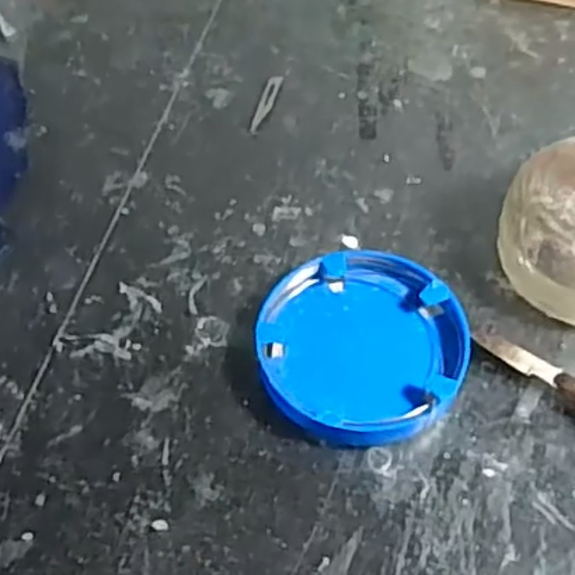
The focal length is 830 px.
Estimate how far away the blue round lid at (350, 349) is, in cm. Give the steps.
Endpoints: (254, 349), (471, 349)
True size ≈ 8.4 cm
Size in pixels = 471 - 254 = 217 px
Distance = focal length * true size / size in pixels = 830 * 8.4 / 217 = 32.1 cm
